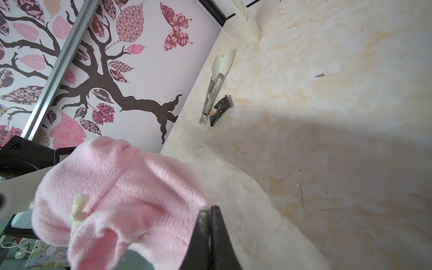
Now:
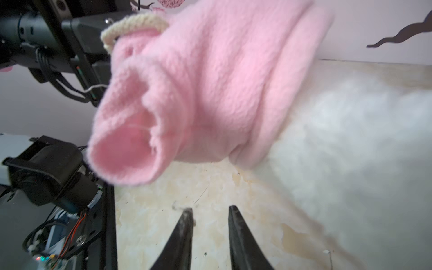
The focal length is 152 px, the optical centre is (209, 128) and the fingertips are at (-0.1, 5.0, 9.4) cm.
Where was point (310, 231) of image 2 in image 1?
[286, 174]
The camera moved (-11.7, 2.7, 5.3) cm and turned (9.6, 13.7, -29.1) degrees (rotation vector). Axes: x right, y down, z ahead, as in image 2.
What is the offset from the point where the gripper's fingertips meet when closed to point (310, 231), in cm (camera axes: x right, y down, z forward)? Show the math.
Same point in image 1: (286, 174)
Lens distortion: small
Without the rotation = (286, 174) rotated by (-9.6, -13.7, 29.1) degrees = (213, 222)
Parallax in x = 213 - 310 = -97 px
Pixels from centre = 213 - 209 = 4 px
Depth = (focal length · move right - pixels from centre · move ahead) / parallax = (152 · (-11.7) - 4 · 5.3) / (-97) = (-1778.4 - 21.2) / (-97) = -1799.6 / (-97) = 18.6 cm
Right of the camera ≈ 12.4 cm
Down from the camera ≈ 11.9 cm
From the fingertips = (right, down, depth) - fingertips = (12.4, 11.9, 18.6) - (-0.1, 5.0, 9.4) = (12.5, 6.9, 9.2) cm
Between the fingers? no
